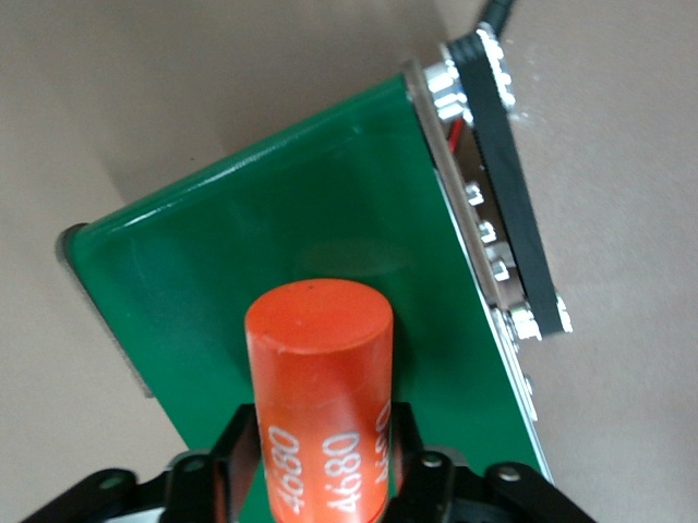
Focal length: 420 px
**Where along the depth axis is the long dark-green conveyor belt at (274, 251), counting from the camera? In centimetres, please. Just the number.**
15.3

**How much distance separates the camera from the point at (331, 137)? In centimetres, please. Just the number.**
13.6

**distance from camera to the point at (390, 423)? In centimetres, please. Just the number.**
15.0

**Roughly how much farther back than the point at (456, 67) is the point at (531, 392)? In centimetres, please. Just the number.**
10.9

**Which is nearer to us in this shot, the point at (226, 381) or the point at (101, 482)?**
point at (101, 482)

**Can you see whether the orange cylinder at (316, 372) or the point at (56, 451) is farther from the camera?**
point at (56, 451)

